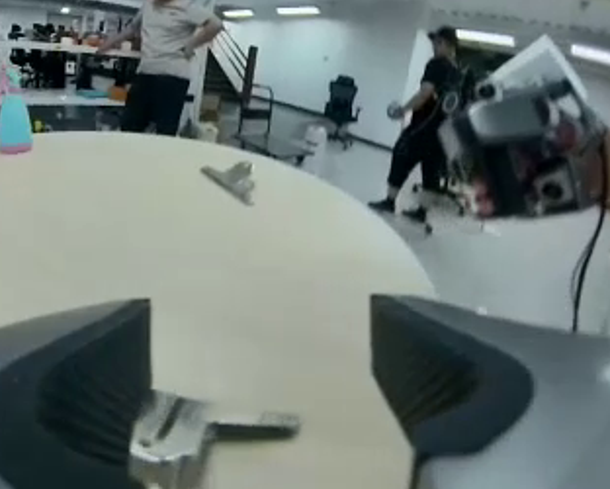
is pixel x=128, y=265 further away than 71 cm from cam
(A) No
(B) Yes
(A) No
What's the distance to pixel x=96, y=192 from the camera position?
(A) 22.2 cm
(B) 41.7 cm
(B) 41.7 cm
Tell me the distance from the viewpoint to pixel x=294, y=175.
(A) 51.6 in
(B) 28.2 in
(B) 28.2 in
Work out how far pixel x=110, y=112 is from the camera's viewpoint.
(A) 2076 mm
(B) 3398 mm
(A) 2076 mm
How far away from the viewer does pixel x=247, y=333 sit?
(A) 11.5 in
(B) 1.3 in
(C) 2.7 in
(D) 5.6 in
(A) 11.5 in
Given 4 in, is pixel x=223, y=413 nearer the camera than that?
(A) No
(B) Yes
(A) No
